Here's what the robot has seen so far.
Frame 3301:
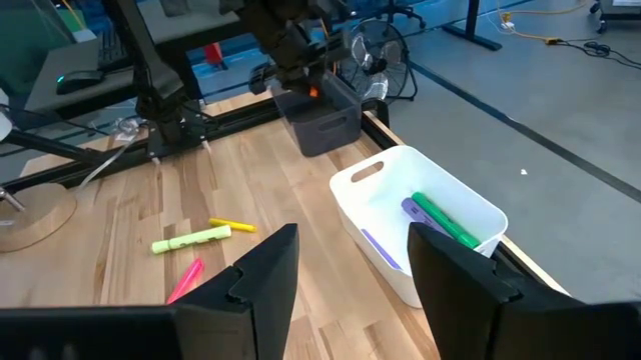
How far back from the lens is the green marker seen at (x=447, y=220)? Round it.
0.4m
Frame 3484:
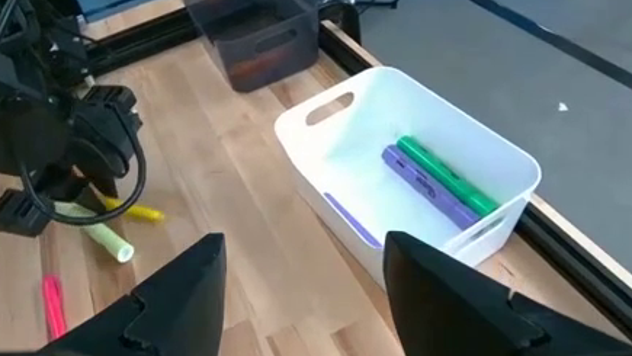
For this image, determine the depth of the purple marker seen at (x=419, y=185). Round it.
0.5m
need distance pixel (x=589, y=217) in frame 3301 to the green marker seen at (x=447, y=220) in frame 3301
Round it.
1.4m
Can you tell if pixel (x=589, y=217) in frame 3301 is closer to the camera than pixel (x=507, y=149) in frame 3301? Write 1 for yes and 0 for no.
1
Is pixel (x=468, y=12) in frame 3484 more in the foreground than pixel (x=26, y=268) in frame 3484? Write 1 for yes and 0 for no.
0
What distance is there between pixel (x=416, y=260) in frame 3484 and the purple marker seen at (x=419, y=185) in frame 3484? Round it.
0.4m
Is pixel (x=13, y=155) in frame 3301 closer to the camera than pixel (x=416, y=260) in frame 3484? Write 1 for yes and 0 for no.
0
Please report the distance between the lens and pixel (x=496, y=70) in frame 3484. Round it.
1.9m
